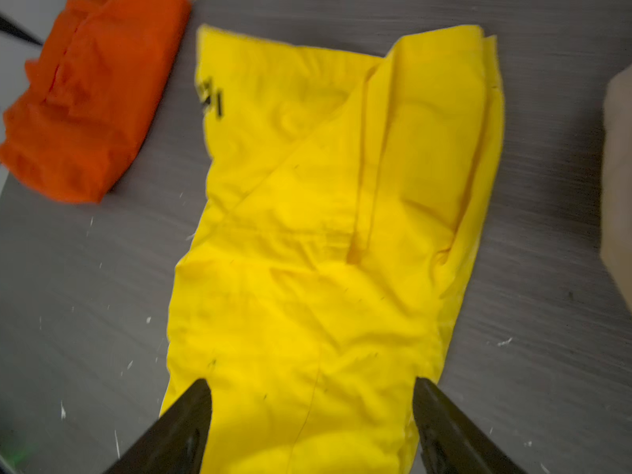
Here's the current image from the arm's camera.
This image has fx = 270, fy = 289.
farther object (the point at [102, 315] | the point at [517, 170]):
point at [102, 315]
camera-nearest of the point at [338, 259] and the point at [18, 172]:
point at [338, 259]
the point at [229, 39] camera depth (centimeters):
25
closer: the point at [386, 310] or the point at [9, 276]:
point at [386, 310]
the point at [18, 172] to the point at [102, 315] dist (centimeters):
24
